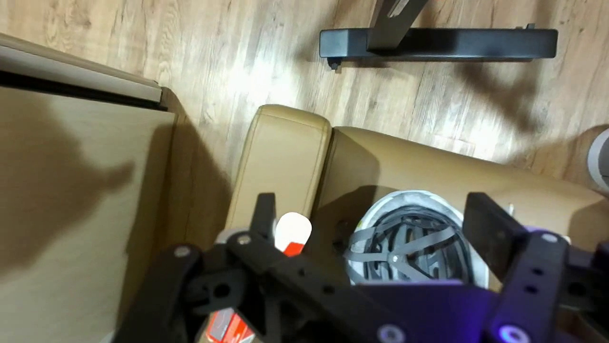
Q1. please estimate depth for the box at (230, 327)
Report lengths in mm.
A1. 435 mm

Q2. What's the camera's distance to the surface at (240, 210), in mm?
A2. 458 mm

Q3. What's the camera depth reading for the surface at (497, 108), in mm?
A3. 1076 mm

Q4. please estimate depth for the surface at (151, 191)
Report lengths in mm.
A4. 1126 mm

